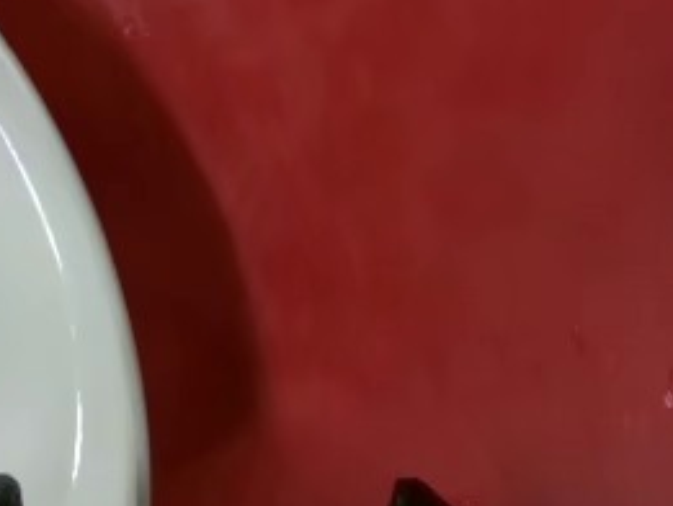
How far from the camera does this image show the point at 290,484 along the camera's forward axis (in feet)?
0.418

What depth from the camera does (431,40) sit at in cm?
11.2

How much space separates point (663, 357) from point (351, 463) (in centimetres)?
4.5

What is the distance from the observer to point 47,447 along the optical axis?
0.121 meters

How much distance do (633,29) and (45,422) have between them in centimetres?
9.7

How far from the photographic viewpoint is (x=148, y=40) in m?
0.111

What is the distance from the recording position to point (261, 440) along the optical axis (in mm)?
126

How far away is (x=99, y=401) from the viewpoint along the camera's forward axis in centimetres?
12.0

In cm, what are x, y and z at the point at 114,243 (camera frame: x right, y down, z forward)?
(-3.2, -0.1, 11.8)

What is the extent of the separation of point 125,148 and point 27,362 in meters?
0.035

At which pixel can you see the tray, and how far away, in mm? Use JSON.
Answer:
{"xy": [573, 135], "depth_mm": 115}

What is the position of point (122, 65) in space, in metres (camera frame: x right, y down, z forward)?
(-0.030, -0.026, 0.112)

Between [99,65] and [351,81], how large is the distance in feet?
0.115

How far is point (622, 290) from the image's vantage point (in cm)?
12.0

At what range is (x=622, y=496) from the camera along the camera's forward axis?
128 millimetres
